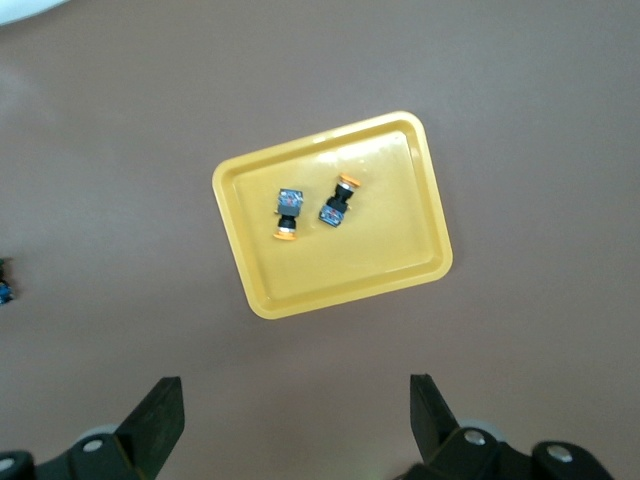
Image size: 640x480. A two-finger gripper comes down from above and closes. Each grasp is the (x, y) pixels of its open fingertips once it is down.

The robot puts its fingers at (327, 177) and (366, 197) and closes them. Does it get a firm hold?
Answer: Yes

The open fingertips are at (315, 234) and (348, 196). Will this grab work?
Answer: No

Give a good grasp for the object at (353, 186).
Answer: [[324, 192], [354, 208]]

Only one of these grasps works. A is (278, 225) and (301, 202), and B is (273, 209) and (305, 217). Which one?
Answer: B

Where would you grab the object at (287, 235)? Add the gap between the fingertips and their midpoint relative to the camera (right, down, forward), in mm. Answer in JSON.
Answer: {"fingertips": [[273, 211], [306, 216]], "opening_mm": 54, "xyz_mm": [-51, -44, 621]}

